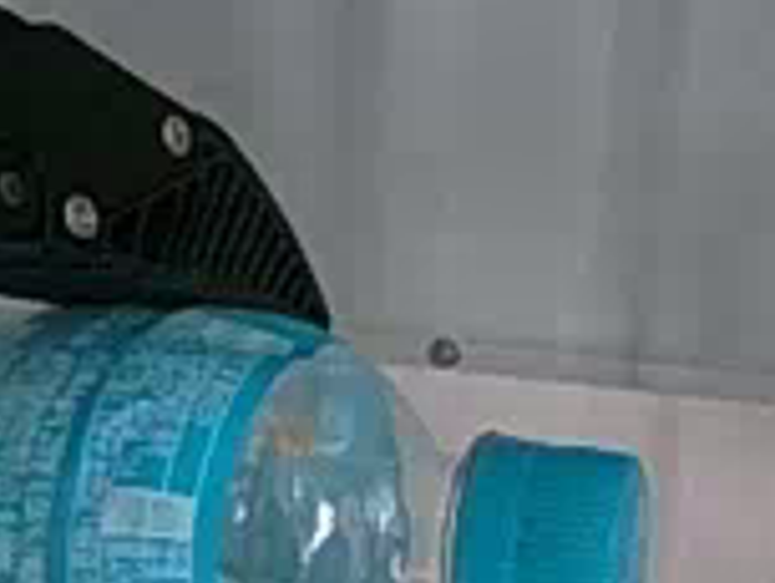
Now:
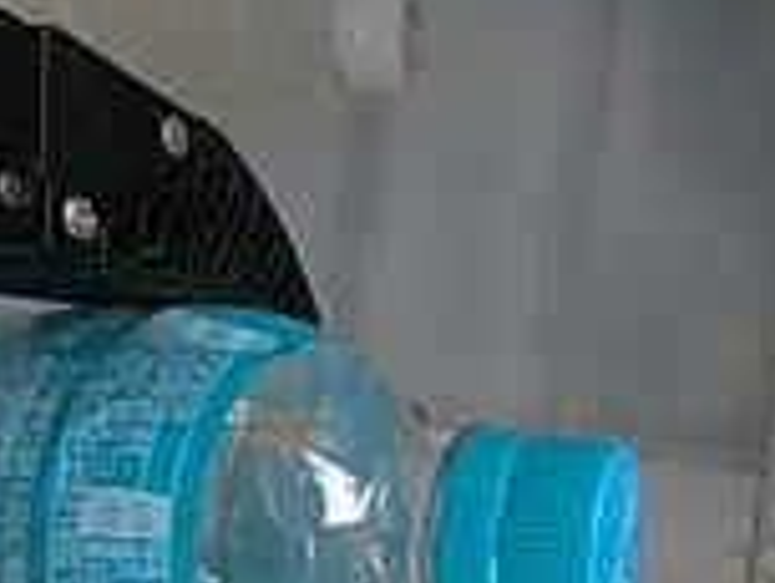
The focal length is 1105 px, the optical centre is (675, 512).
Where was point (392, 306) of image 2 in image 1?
[405, 196]
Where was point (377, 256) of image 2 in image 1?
[382, 125]
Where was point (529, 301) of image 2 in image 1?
[594, 182]
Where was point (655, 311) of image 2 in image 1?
[773, 191]
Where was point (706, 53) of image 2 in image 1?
out of view
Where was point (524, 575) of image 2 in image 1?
moved
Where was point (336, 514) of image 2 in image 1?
moved
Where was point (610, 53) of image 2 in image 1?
out of view
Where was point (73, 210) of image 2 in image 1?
moved
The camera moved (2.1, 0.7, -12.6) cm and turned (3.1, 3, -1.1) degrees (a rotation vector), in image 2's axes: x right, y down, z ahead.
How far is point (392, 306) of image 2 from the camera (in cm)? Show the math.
Match in image 1: (405, 196)
Lens distortion: small
Without the rotation = (405, 196) rotated by (-3.1, -3, 1.1) degrees = (353, 250)
Shift in y = 250 − 306 = -56 px
Pixels from centre = 250 − 512 = -262 px
Depth = (focal length × move down − pixels from centre × move ahead) / shift = (1105 × 0.7 − (-262) × (-12.6)) / (-56) = (773.5 − 3301.2) / (-56) = -2527.7 / (-56) = 45.1 cm
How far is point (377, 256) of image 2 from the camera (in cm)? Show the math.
Match in image 1: (382, 125)
Lens distortion: small
Without the rotation = (382, 125) rotated by (-3.1, -3, 1.1) degrees = (332, 180)
Shift in y = 180 − 256 = -76 px
Pixels from centre = 180 − 512 = -332 px
Depth = (focal length × move down − pixels from centre × move ahead) / shift = (1105 × 0.7 − (-332) × (-12.6)) / (-76) = (773.5 − 4183.2) / (-76) = -3409.7 / (-76) = 44.9 cm
